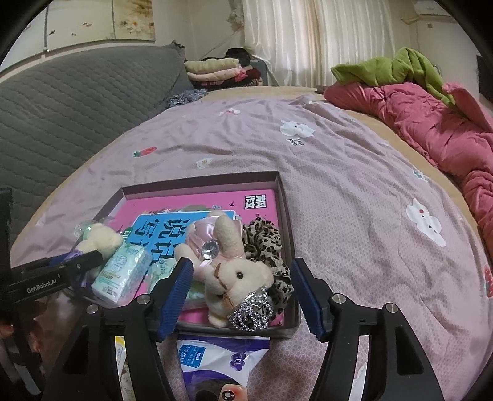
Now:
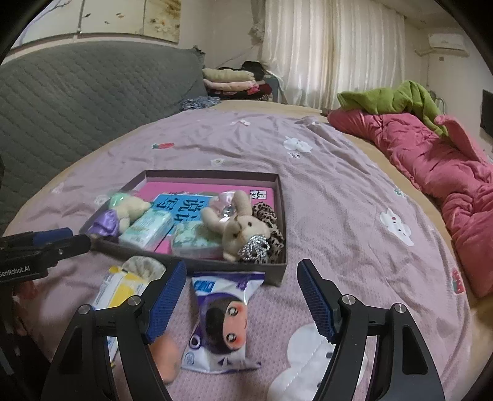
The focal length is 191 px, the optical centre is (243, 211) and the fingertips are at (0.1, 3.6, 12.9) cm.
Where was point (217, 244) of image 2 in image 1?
[202, 295]
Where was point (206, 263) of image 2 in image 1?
[189, 325]
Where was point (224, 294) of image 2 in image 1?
[215, 373]
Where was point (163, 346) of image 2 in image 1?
out of view
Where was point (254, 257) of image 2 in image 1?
[250, 329]
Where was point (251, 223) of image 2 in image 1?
[242, 273]
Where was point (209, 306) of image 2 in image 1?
[198, 388]
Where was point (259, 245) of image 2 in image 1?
[257, 312]
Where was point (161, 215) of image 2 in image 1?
[133, 253]
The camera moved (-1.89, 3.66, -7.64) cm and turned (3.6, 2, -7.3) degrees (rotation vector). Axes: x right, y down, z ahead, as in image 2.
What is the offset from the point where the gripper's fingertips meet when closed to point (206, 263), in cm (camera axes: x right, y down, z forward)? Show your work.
Match in image 1: (189, 325)
Lens distortion: too large to triangulate
Estimated depth ~ 19.1 cm
Right of the camera ~ -3.8 cm
Down from the camera ~ 5.4 cm
Offset = (right, down, depth) - fingertips = (-3.8, 5.4, 19.1) - (0.1, 3.6, 12.9) = (-3.9, 1.8, 6.2) cm
Between the fingers? no
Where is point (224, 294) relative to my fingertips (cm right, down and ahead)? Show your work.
Match in image 1: (215, 373)
Lens distortion: too large to triangulate
Estimated depth ~ 16.2 cm
Right of the camera ~ -1.7 cm
Down from the camera ~ 7.5 cm
Offset = (right, down, depth) - fingertips = (-1.7, 7.5, 16.2) - (0.1, 3.6, 12.9) = (-1.8, 3.9, 3.3) cm
Between the fingers? no
